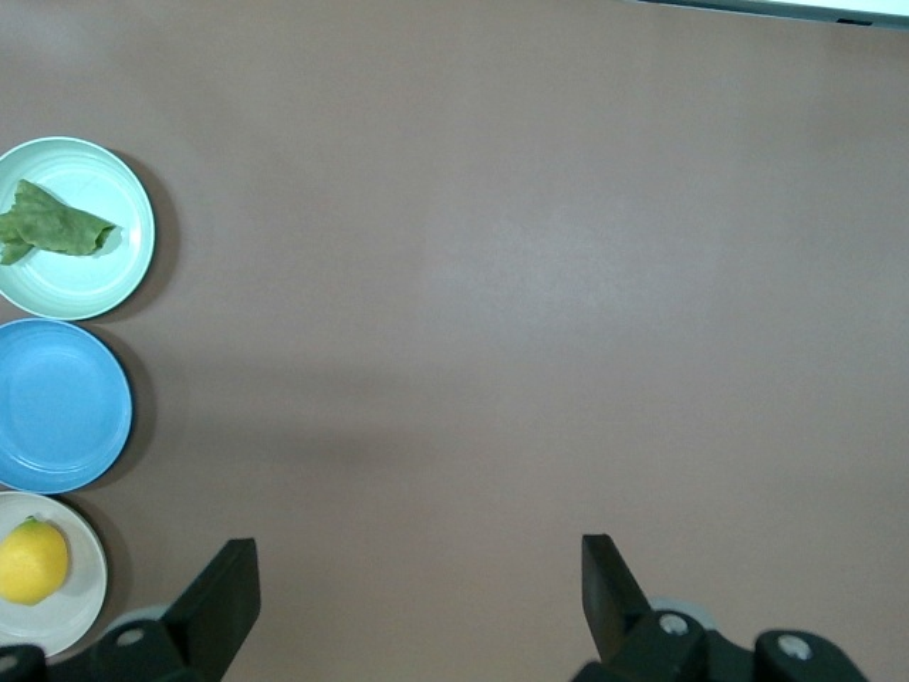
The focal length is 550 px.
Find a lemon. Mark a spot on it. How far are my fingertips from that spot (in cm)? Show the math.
Where the fingertips would meet: at (421, 543), depth ≈ 16.4 cm
Lemon: at (31, 561), depth ≈ 58.8 cm
Forward = object depth − fingertip depth = 58.8 − 16.4 = 42.4 cm
Right of the fingertips ≈ -44.9 cm
Down from the fingertips ≈ 17.6 cm
Straight-line distance = √(forward² + right² + down²) = √(42.4² + (-44.9)² + 17.6²) = 64.2 cm
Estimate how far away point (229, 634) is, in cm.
13.0
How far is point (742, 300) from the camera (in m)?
0.625
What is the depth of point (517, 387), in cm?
62.9
